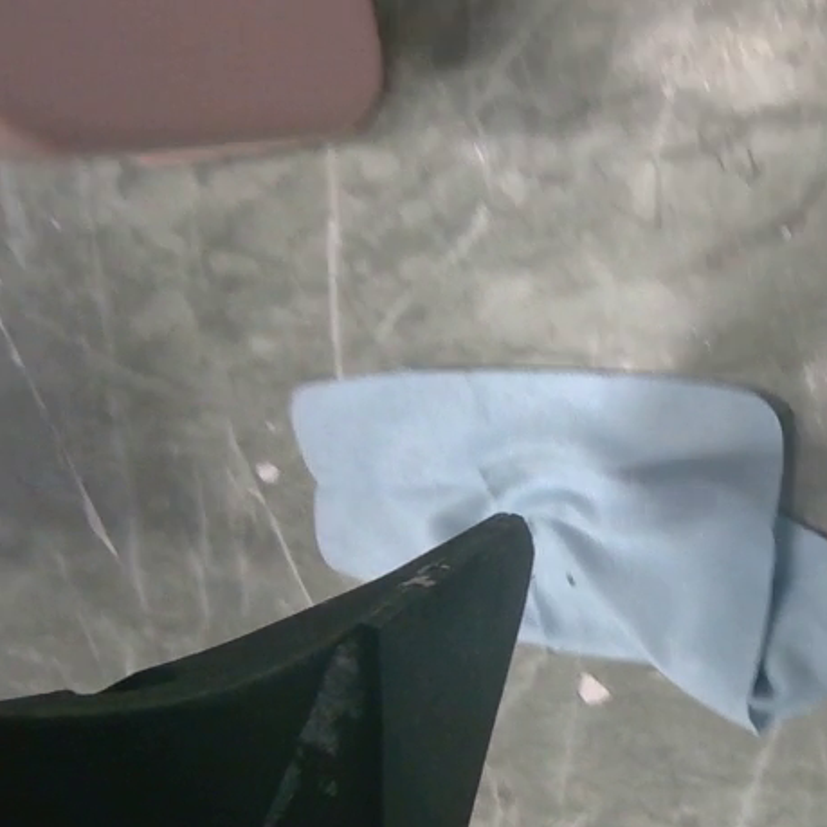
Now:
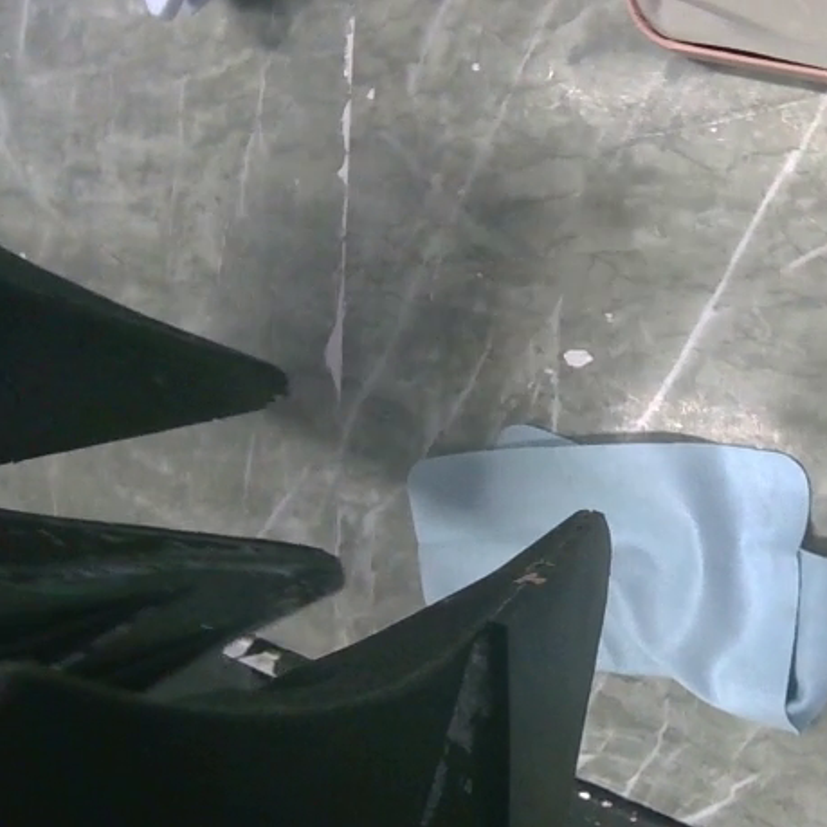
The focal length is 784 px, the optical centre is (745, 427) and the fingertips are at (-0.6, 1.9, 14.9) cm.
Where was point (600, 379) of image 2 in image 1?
[293, 486]
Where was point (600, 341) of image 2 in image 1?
[276, 451]
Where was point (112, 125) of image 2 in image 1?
out of view
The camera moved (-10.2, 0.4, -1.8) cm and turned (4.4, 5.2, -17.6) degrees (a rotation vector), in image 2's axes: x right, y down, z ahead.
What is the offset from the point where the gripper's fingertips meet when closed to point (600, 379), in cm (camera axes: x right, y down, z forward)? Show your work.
In image 1: (293, 486)
Lens distortion: small
Without the rotation = (293, 486) rotated by (-4.4, -5.2, 17.6) degrees = (187, 391)
Shift in x = 187 - 600 = -413 px
Pixels from centre = 187 - 745 = -558 px
Depth = (focal length * move right - pixels from centre * move ahead) / shift = (784 * (-10.2) - (-558) * (-1.8)) / (-413) = (-7996.8 - 1004.4) / (-413) = -9001.2 / (-413) = 21.8 cm
Right of the camera = (x - centre x) * depth / focal length = (600 - 745) * 21.8 / 784 = -4.0 cm
Down from the camera = (y - centre y) * depth / focal length = (379 - 427) * 21.8 / 784 = -1.3 cm
Offset = (right, down, depth) - fingertips = (-4.0, -1.3, 21.8) - (-0.6, 1.9, 14.9) = (-3.4, -3.2, 6.9) cm
Between the fingers? no
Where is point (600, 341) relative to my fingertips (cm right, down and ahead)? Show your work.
In image 1: (276, 451)
Lens distortion: small
Without the rotation = (276, 451) rotated by (-4.4, -5.2, 17.6) degrees = (182, 351)
Shift in x = 182 - 600 = -418 px
Pixels from centre = 182 - 745 = -563 px
Depth = (focal length * move right - pixels from centre * move ahead) / shift = (784 * (-10.2) - (-563) * (-1.8)) / (-418) = (-7996.8 - 1013.4) / (-418) = -9010.2 / (-418) = 21.6 cm
Right of the camera = (x - centre x) * depth / focal length = (600 - 745) * 21.6 / 784 = -4.0 cm
Down from the camera = (y - centre y) * depth / focal length = (341 - 427) * 21.6 / 784 = -2.4 cm
Offset = (right, down, depth) - fingertips = (-4.0, -2.4, 21.6) - (-0.6, 1.9, 14.9) = (-3.4, -4.3, 6.7) cm
Between the fingers? no
